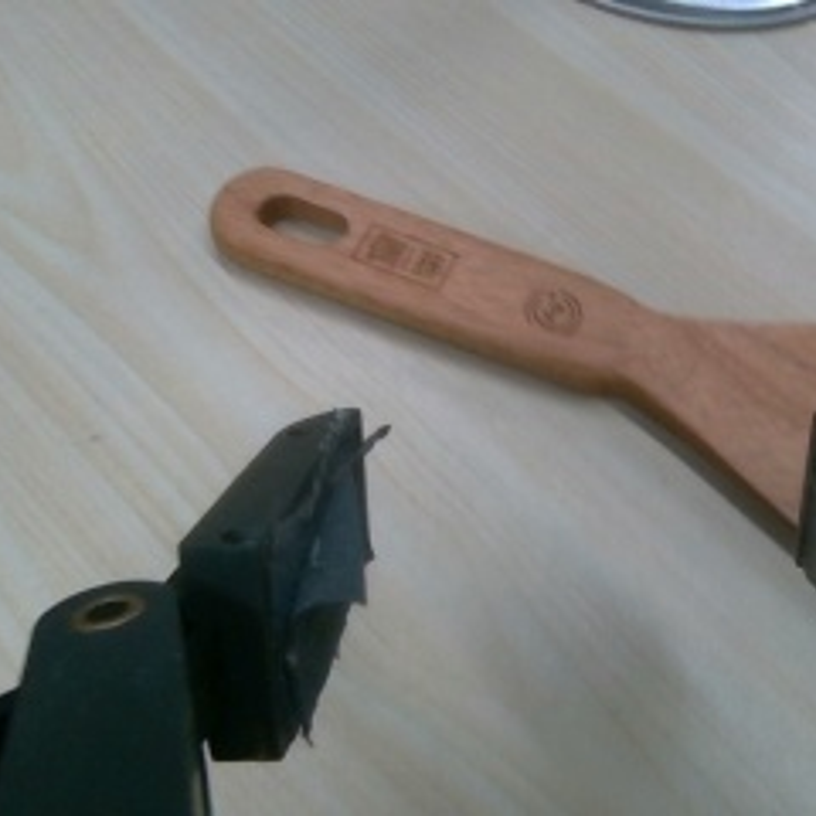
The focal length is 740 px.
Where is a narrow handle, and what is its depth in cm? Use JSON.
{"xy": [379, 260], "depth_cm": 15.7}
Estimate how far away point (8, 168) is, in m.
0.170
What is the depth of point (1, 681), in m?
0.122
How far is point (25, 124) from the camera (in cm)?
17.6
